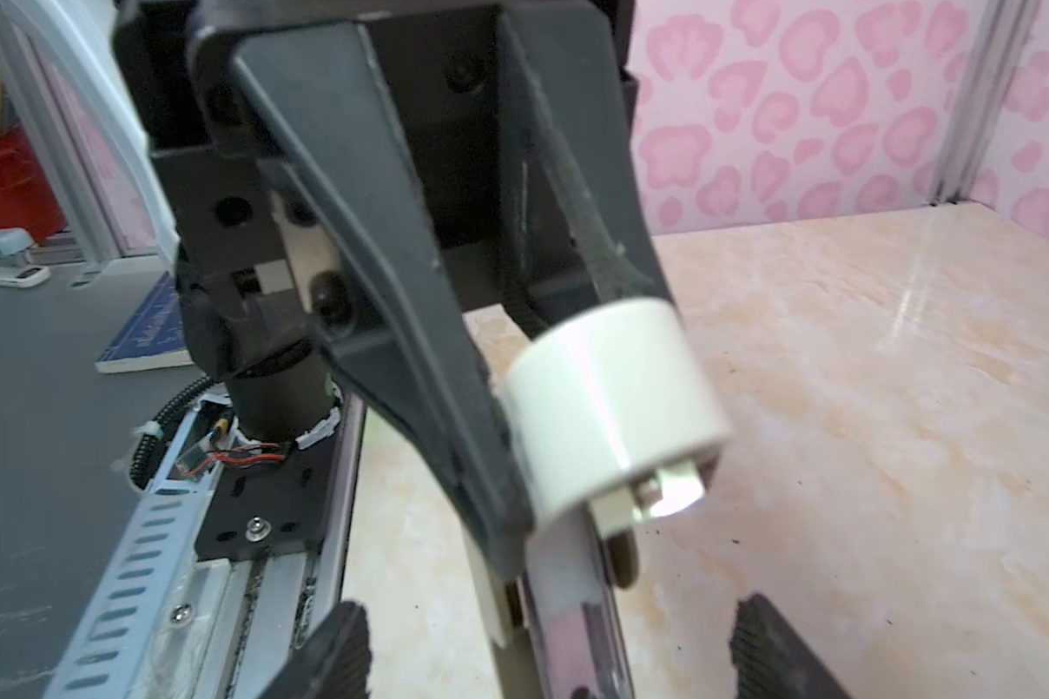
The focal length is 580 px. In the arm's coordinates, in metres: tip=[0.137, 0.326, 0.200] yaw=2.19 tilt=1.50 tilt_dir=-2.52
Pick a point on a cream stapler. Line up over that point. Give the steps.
Cream stapler: pixel (610, 397)
Spot straight below the gripper: (541, 643)
Gap right in the picture ~ 0.008 m
Gap up in the picture ~ -0.011 m (measured in the arm's xy plane; from this camera angle, the point appears above the landing spot)
Picture right, in the arm's axes = (cos(yaw), sin(yaw)) = (cos(2.19), sin(2.19)) = (-0.580, 0.814)
Picture up, in the arm's axes = (-sin(yaw), cos(yaw)) = (-0.814, -0.580)
Move = gap right * picture right + gap up * picture up = 0.008 * (-0.580, 0.814) + (-0.011) * (-0.814, -0.580) = (0.004, 0.013) m
New position = tip + move = (0.137, 0.326) + (0.004, 0.013) = (0.141, 0.339) m
Distance to move = sqrt(0.004**2 + 0.013**2) = 0.014 m
Lined up before the move (within 0.02 m)? 0.014 < 0.02, so yes
